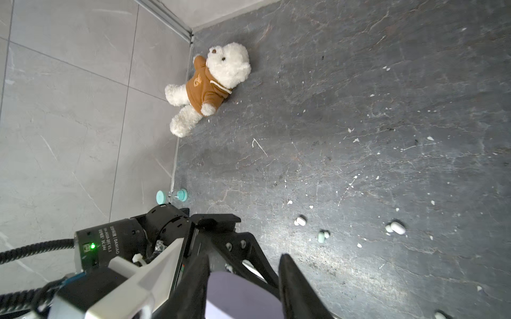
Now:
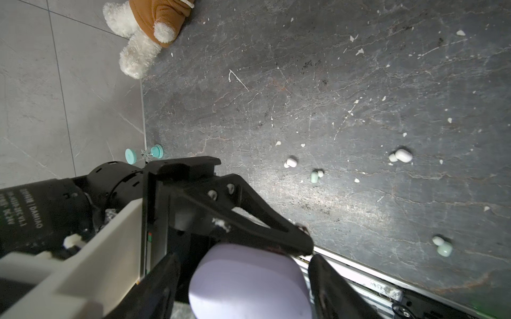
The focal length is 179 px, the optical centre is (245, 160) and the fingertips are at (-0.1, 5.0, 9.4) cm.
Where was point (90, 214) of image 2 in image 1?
[145, 247]
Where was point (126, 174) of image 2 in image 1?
[173, 216]
